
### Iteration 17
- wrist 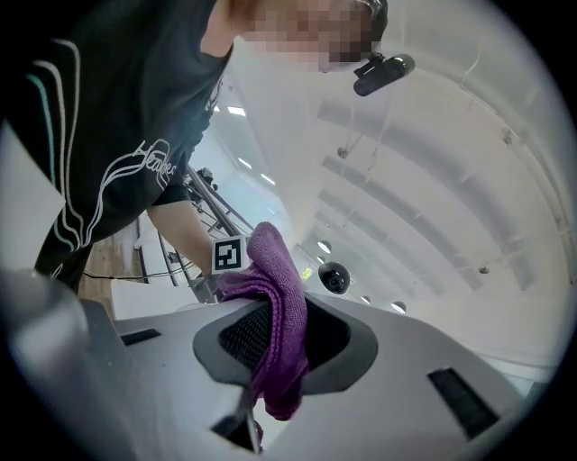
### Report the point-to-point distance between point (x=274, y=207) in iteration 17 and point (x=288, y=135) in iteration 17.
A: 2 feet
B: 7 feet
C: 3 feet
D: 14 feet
D


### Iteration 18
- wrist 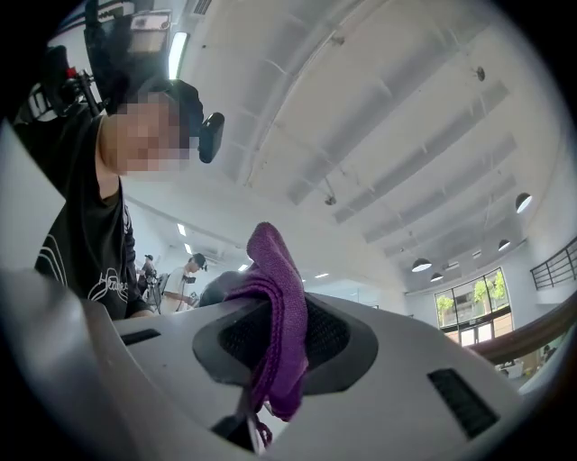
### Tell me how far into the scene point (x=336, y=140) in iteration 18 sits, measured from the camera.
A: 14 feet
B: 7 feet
B

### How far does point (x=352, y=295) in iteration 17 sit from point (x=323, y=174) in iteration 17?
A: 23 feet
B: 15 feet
A

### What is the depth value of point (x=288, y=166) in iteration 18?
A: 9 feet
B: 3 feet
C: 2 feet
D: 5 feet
A

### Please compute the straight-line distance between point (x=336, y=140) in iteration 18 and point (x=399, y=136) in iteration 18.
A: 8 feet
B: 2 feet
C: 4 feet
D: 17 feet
C

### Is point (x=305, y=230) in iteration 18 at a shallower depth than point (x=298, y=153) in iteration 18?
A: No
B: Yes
A

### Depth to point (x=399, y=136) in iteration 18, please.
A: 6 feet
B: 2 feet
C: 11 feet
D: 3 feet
A

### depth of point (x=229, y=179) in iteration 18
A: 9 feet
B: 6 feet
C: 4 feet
A

